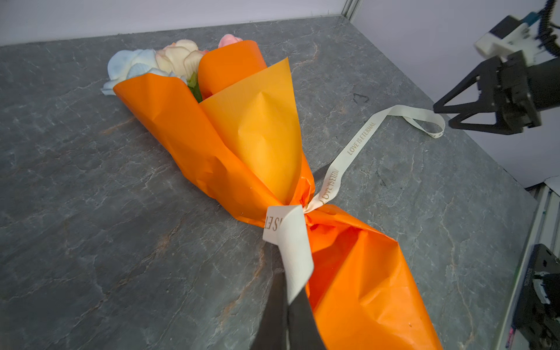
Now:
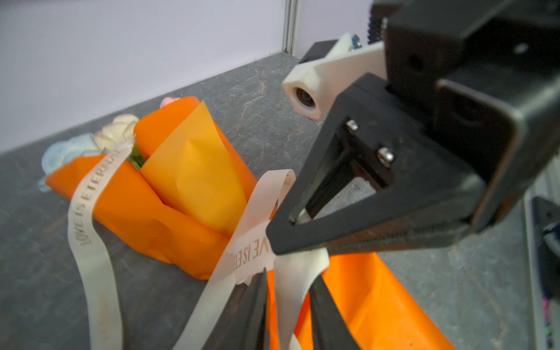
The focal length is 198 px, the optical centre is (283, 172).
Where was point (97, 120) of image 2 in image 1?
[150, 34]
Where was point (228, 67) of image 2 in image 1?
[284, 16]
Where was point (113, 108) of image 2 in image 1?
[167, 26]
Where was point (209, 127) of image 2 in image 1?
[287, 87]
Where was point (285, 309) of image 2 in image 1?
moved
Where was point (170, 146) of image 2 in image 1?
[239, 91]
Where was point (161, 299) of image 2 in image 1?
[199, 224]
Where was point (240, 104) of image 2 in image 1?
[291, 63]
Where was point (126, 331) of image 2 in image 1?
[169, 241]
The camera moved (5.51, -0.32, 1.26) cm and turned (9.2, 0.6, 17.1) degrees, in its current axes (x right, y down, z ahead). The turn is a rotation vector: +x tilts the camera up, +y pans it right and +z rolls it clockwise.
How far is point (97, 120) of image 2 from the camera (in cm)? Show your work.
Same point in image 1: (150, 34)
Lens distortion: small, but non-square pixels can throw off triangulation
Depth by eye ≈ 38.6 cm
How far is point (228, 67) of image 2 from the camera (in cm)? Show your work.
Same point in image 1: (284, 16)
Lens distortion: small, but non-square pixels can throw off triangulation
Depth by eye ≈ 59.4 cm
